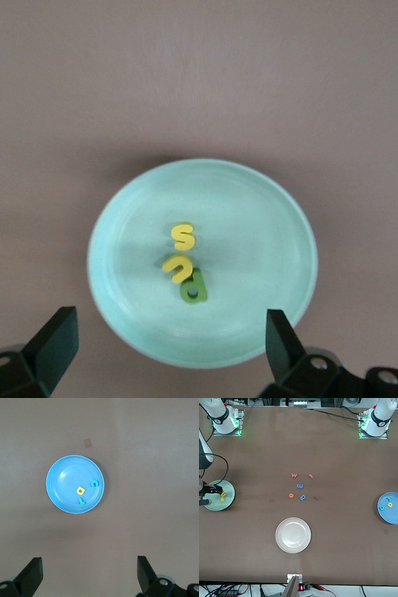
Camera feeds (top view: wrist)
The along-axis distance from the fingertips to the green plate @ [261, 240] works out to 5 inches.
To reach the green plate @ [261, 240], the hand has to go right.
